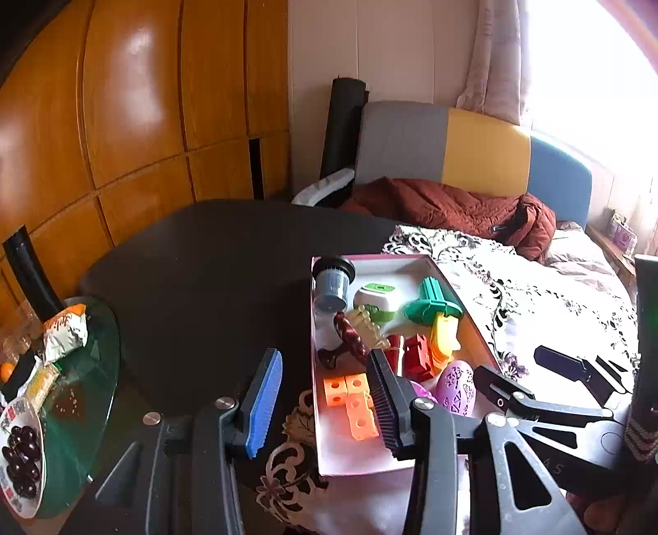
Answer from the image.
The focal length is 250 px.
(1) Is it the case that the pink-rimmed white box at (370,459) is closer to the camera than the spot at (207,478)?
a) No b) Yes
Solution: a
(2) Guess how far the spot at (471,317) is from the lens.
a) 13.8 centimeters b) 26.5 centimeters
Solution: b
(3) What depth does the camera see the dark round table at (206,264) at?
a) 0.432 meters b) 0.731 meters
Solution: a
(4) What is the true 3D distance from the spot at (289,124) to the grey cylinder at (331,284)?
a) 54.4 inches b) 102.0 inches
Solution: a
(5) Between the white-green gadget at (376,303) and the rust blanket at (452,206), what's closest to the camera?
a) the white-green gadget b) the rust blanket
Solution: a
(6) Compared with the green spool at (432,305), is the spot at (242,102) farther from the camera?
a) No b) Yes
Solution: b
